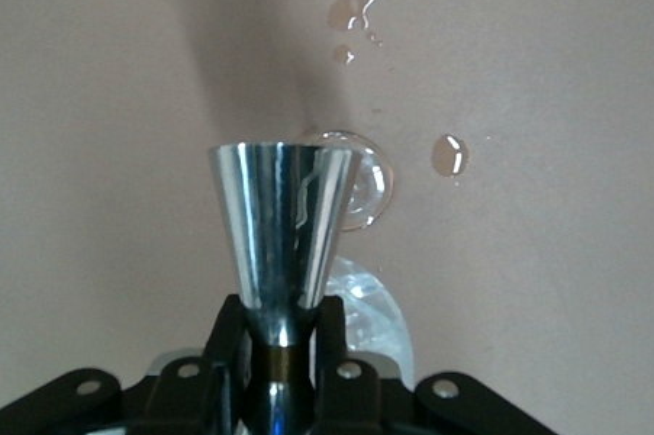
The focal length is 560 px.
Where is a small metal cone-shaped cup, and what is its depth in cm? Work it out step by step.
Location: (286, 193)
Edges: (285, 144), (285, 345)
Size in the image = 345 - 144 = 201 px
Real size ≈ 4.9 cm
Distance = focal length · real size / size in the image = 560 · 4.9 / 201 = 13.7 cm
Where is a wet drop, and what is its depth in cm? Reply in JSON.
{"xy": [450, 152], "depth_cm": 33.3}
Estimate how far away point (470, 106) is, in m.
0.320
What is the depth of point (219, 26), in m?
0.313
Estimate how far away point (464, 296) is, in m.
0.377
